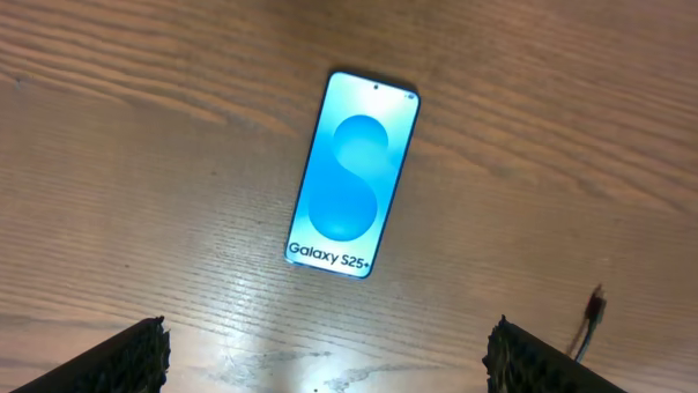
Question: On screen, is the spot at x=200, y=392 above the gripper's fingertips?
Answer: no

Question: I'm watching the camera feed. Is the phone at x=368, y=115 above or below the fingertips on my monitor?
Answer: above

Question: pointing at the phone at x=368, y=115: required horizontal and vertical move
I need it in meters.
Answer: right: 0.03, up: 0.01

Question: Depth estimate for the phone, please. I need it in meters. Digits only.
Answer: 0.29

